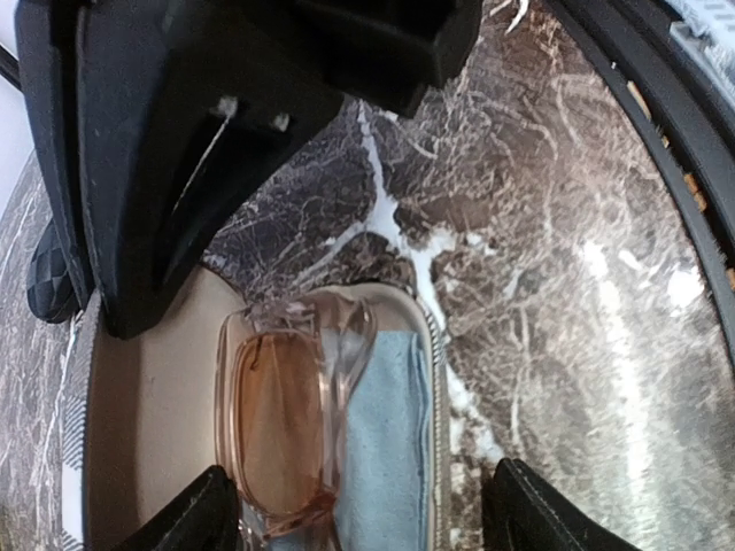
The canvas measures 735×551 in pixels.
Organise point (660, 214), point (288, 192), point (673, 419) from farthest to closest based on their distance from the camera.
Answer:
point (288, 192) > point (660, 214) > point (673, 419)

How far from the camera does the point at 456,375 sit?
0.395 feet

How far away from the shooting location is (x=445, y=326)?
0.421 feet

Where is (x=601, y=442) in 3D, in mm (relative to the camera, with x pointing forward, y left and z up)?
(95, -72, -49)

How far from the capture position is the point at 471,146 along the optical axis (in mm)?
153

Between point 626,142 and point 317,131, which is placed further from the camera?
point 626,142

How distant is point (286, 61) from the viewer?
6.0 centimetres

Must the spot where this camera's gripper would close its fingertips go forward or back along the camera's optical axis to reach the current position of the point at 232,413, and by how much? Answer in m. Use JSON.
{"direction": "forward", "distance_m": 0.021}

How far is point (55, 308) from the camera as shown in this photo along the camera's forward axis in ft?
0.653

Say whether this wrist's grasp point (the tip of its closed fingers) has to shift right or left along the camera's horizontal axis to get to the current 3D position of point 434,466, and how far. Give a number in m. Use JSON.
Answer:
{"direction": "right", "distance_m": 0.018}

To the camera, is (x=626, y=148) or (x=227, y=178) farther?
(x=626, y=148)

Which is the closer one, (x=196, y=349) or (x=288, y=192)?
(x=196, y=349)

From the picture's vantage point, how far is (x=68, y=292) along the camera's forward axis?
0.202 metres

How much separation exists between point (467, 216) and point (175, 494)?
13.1 cm

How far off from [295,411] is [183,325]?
0.138 feet

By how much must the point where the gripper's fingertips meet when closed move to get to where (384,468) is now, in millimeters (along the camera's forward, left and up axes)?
(9, -5, 1)

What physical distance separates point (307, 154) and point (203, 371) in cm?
11.8

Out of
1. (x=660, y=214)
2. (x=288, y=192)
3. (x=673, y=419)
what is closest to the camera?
(x=673, y=419)

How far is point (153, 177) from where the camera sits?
56 mm

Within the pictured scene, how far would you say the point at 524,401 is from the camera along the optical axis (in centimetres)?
10.9

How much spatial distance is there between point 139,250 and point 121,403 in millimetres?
38

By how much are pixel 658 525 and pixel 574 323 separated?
0.071 meters

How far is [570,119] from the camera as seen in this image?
140 millimetres

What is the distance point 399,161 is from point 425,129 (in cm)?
2.0

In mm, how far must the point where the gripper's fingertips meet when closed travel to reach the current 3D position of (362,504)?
12

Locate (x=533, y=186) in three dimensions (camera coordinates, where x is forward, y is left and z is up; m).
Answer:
(0.135, -0.066, 0.034)

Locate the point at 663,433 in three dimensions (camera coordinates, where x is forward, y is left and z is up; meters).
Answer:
(0.087, -0.091, -0.047)
